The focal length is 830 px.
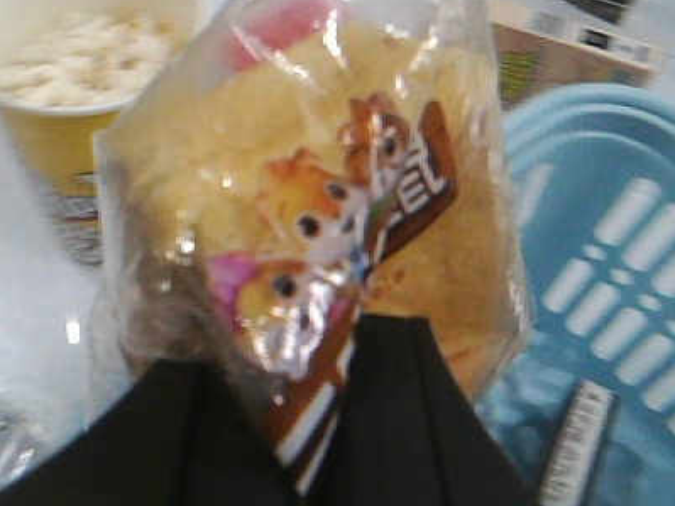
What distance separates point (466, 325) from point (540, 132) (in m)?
0.243

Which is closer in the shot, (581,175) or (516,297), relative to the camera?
(516,297)

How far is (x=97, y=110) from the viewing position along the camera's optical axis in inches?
14.64

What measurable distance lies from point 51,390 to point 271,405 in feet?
1.421

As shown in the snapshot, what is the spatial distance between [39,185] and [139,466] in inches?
15.80

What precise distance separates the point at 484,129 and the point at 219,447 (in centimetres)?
7.6

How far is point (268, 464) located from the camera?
8.9cm

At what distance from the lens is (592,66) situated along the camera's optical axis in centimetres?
54.2

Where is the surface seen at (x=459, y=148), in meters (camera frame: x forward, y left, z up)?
(0.137, -0.020, 0.017)

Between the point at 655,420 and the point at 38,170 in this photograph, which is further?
the point at 655,420

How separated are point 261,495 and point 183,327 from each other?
0.080 ft

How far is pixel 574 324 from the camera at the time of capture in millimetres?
495

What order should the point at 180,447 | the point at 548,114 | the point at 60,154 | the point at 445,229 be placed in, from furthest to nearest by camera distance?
the point at 60,154 → the point at 548,114 → the point at 445,229 → the point at 180,447

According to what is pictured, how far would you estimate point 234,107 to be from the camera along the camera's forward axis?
10.7cm

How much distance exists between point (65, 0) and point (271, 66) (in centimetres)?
34.2

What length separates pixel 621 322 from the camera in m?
0.462

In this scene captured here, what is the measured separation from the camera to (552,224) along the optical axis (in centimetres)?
45.1

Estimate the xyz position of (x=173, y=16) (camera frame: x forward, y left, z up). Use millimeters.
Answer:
(414, 84, 121)

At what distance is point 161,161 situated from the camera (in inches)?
4.05

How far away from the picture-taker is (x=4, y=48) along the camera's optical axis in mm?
387

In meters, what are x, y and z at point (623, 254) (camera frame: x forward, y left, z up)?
(0.436, -0.147, 0.000)

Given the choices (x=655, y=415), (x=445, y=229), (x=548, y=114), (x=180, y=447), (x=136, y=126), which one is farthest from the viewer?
(x=655, y=415)

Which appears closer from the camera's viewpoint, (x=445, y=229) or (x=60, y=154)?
(x=445, y=229)
